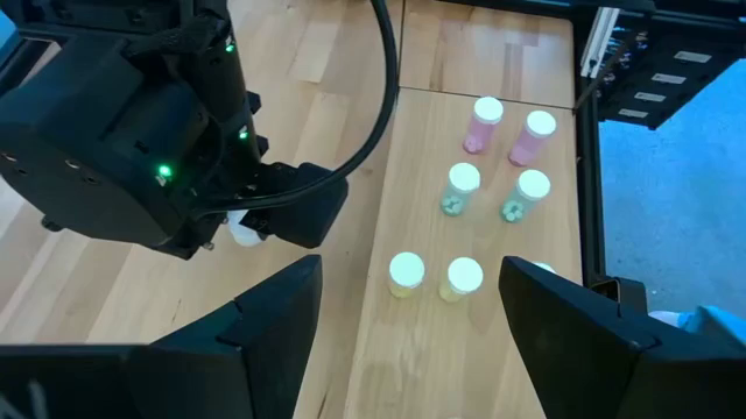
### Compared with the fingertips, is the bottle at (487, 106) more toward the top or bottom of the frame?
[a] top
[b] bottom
a

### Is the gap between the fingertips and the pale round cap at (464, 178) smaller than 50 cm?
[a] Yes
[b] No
a

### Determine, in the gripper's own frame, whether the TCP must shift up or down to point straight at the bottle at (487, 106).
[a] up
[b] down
a

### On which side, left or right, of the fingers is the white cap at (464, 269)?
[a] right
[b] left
a

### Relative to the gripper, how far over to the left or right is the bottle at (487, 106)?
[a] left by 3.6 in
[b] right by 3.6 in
b

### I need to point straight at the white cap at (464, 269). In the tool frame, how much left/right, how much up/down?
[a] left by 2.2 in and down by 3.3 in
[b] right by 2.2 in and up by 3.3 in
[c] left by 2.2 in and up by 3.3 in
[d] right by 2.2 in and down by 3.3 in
d

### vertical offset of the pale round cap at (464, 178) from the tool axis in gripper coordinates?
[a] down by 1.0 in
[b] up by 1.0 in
a

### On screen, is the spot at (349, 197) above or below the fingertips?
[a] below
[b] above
b

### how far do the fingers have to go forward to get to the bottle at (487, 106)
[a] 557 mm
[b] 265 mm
b

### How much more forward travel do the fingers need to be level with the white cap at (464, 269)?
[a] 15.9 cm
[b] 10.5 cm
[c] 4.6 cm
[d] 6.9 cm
a

